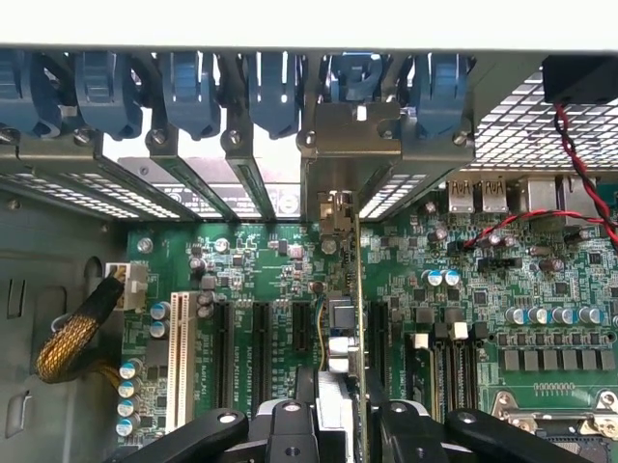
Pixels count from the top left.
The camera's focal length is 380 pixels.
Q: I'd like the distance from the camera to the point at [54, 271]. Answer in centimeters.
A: ~15.8 cm
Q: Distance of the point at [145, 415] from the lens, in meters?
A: ~0.194 m
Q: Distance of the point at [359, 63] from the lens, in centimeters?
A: ~9.2 cm
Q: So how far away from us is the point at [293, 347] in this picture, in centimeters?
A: ~19.9 cm
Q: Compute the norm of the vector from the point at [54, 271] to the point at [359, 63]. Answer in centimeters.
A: ~14.8 cm
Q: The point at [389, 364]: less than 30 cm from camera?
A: yep
